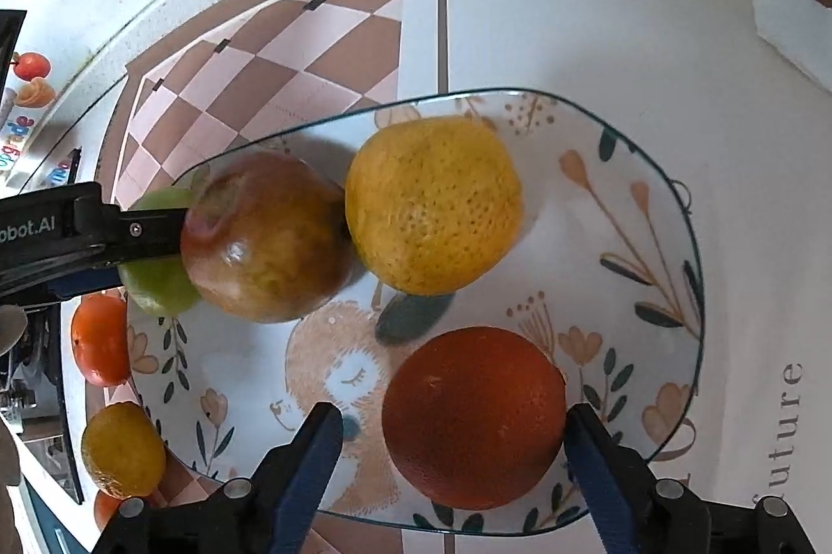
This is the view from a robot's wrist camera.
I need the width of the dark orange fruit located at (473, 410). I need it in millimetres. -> 48
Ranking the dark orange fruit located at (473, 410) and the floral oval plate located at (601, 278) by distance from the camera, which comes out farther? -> floral oval plate
